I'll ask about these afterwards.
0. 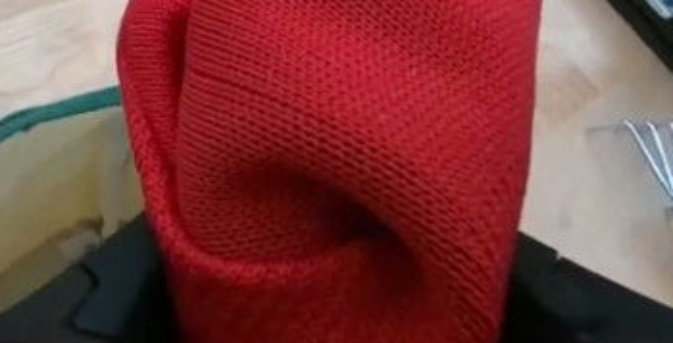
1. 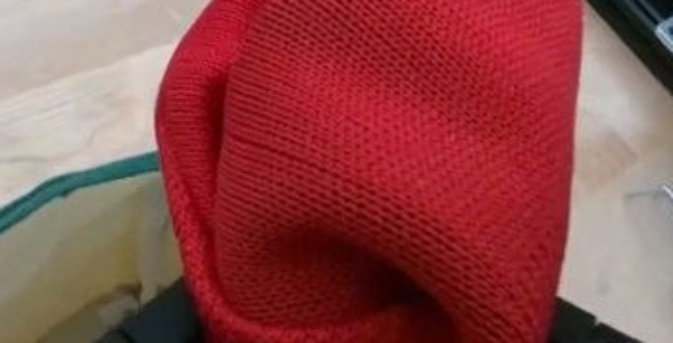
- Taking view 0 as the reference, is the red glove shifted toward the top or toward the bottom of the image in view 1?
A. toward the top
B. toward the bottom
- B.
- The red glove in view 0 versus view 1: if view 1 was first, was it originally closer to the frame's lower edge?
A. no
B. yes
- B.
